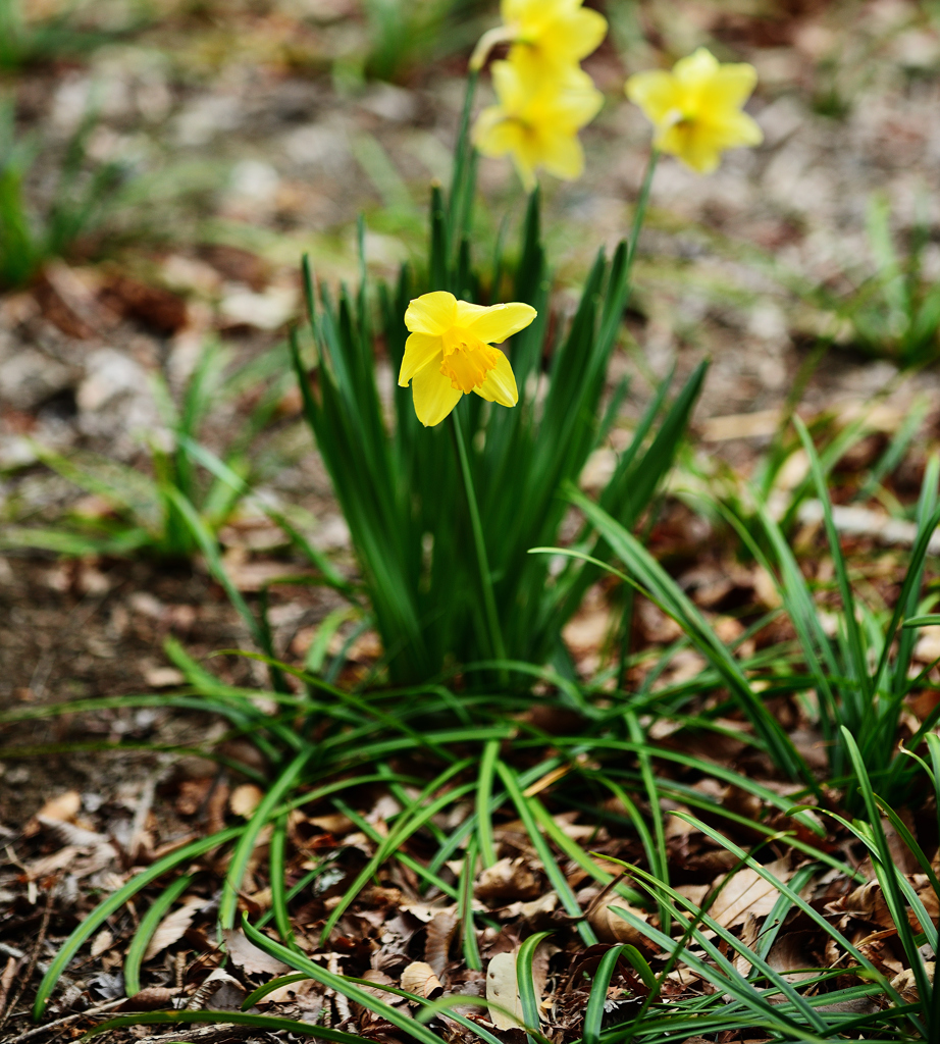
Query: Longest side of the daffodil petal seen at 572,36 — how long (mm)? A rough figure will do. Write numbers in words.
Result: Thirty-seven millimetres.
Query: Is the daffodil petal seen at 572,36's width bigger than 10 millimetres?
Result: Yep.
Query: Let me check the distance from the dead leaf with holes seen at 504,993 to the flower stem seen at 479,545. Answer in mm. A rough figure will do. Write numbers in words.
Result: Two hundred nine millimetres.
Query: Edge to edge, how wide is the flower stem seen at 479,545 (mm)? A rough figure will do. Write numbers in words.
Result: Five millimetres.
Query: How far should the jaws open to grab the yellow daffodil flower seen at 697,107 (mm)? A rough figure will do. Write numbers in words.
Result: Seventy-eight millimetres.
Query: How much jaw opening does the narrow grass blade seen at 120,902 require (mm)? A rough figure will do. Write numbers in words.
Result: Seven millimetres.
